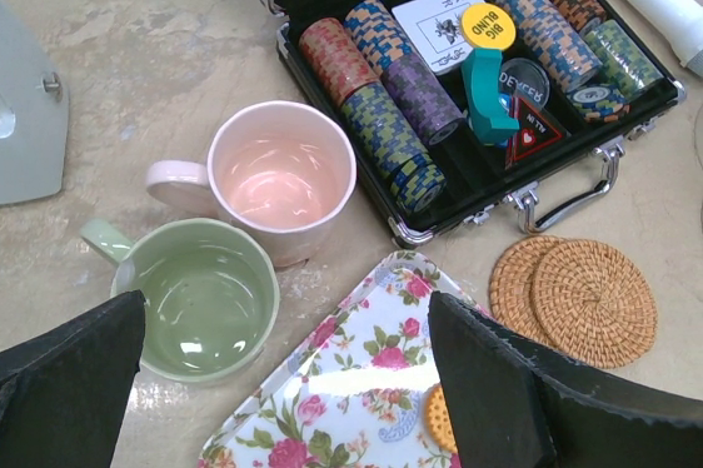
Moving the green cup near (205, 279) horizontally to reach the floral tray near (330, 442): right or left?
Answer:
right
which direction should the gripper slide sideways so it gets farther from the pink cup near (277, 179)?
Answer:
right
Looking from the green cup near (205, 279) in the image, is the pink cup near (277, 179) up or down?
Answer:
up
Compared to the green cup near (205, 279), is the floral tray near (330, 442) down or up on screen?
Answer:
down
